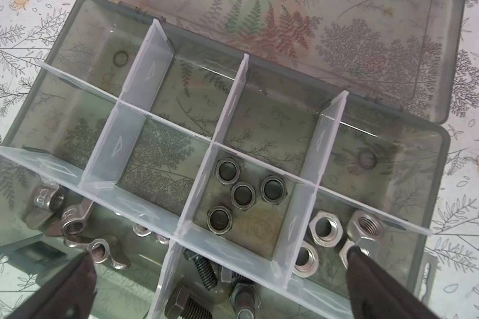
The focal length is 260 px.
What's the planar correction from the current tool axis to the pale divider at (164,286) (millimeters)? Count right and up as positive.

(-39, -85)

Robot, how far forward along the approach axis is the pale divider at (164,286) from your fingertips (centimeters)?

4.9

